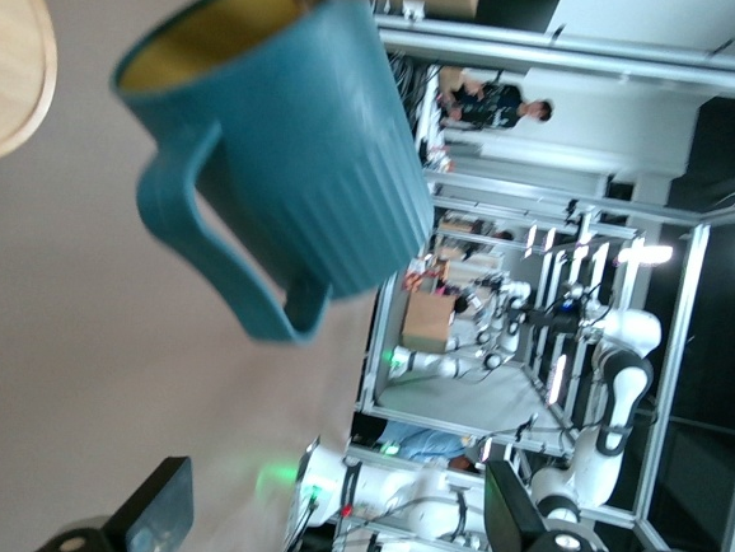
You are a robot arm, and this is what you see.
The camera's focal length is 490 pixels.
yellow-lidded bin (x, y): not visible
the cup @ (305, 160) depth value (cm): 14.2
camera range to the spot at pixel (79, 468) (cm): 43.5
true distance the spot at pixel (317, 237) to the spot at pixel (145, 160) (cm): 35.7
